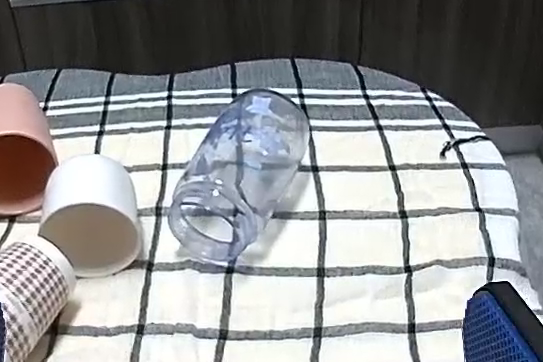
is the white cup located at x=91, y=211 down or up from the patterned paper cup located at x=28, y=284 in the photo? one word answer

Up.

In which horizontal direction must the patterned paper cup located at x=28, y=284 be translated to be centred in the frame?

Right.

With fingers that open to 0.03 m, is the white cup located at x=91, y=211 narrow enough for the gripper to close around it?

No.

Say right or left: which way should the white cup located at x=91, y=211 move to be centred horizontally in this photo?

Right.

